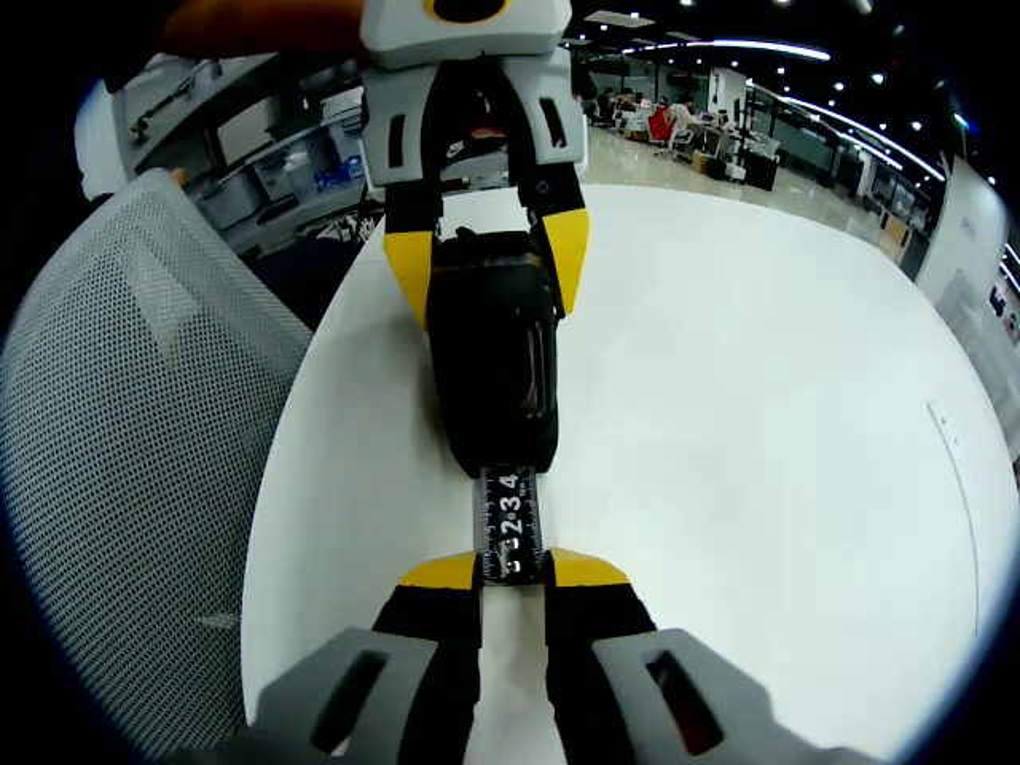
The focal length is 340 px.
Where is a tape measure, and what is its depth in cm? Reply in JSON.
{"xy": [507, 542], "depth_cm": 11.9}
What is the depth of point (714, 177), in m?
3.151
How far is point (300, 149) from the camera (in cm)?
73.0
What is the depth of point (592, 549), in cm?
12.6
